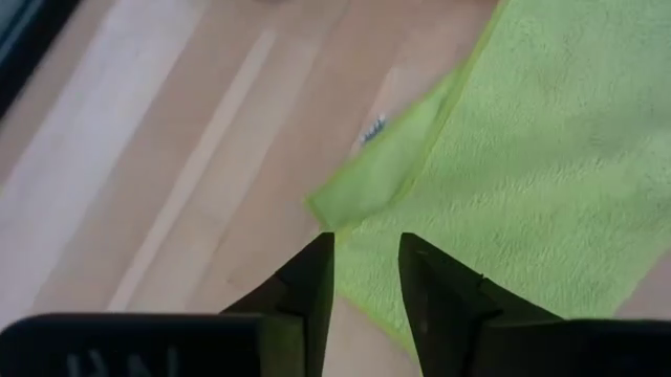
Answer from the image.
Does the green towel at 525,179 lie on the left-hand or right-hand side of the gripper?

right

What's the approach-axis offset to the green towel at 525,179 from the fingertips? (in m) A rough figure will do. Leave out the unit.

0.09

